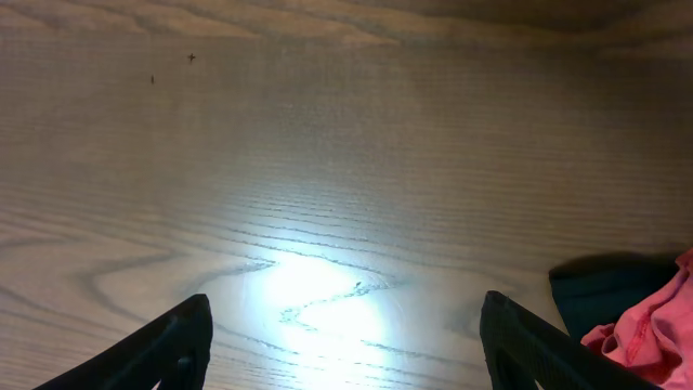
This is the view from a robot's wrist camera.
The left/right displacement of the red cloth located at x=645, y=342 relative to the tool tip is 20.5 centimeters to the right.
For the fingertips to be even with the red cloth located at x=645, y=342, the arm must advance 10.3 centimeters.
